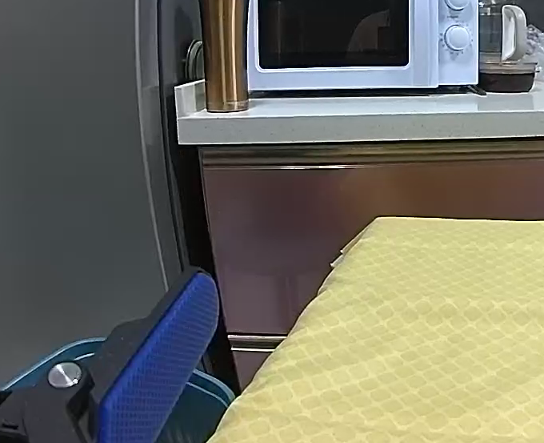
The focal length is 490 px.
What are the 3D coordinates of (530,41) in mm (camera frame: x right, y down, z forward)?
(616, -430, 1020)

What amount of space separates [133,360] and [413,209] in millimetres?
668

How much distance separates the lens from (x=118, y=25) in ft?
1.97

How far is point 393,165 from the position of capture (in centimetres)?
69.4

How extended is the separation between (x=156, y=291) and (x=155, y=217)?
0.12 meters

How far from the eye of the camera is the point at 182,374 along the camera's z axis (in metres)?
0.10

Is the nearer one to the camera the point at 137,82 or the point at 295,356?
the point at 295,356

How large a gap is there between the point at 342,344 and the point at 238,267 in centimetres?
49.3

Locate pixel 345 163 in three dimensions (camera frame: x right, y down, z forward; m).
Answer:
(0.106, -0.083, 0.707)

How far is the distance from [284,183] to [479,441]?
549 millimetres

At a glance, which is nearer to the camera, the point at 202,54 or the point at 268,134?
the point at 268,134

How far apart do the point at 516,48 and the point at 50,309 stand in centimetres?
109.3

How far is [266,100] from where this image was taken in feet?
2.81

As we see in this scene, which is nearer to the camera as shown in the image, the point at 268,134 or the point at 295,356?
the point at 295,356

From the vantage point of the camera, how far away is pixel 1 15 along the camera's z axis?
0.63m

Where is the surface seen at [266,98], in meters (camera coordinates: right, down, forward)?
(-0.013, -0.221, 0.884)

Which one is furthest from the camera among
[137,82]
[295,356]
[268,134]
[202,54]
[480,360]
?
[202,54]

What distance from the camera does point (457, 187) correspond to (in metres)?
0.69

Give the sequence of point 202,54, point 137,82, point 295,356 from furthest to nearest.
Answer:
1. point 202,54
2. point 137,82
3. point 295,356

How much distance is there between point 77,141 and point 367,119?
420 mm

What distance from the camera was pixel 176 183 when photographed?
770 millimetres

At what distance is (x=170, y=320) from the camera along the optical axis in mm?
101

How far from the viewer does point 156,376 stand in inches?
3.68
